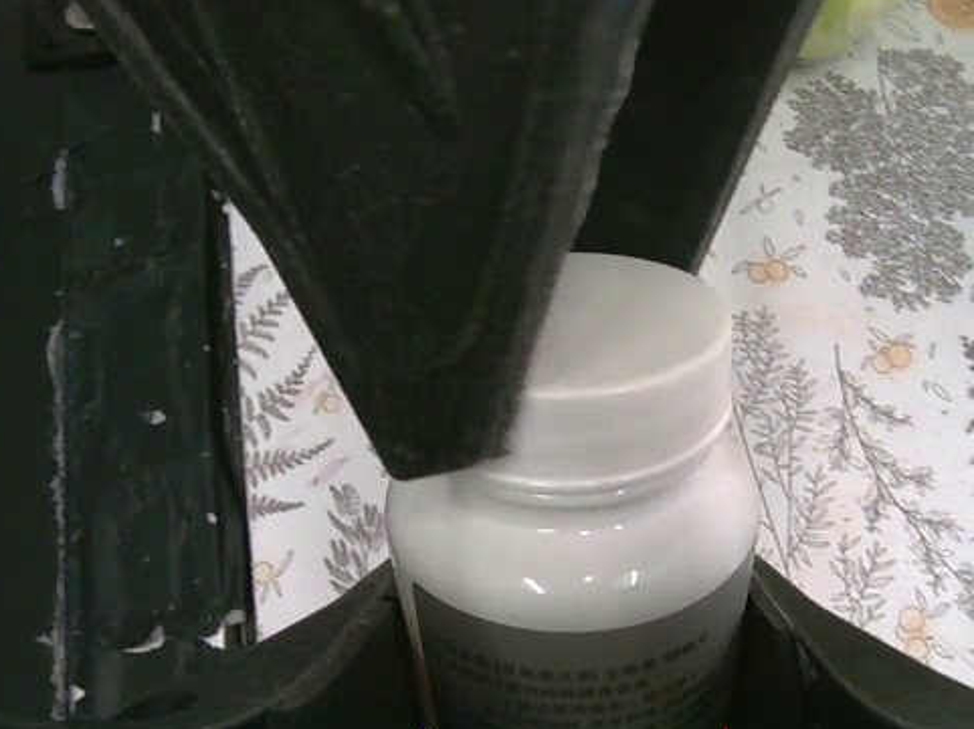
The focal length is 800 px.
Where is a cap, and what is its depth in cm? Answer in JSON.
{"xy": [629, 376], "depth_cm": 8.1}
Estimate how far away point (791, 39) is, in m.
0.10
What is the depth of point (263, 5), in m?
0.06
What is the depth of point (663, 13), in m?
0.10
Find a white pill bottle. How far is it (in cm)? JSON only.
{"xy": [574, 570], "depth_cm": 8.9}
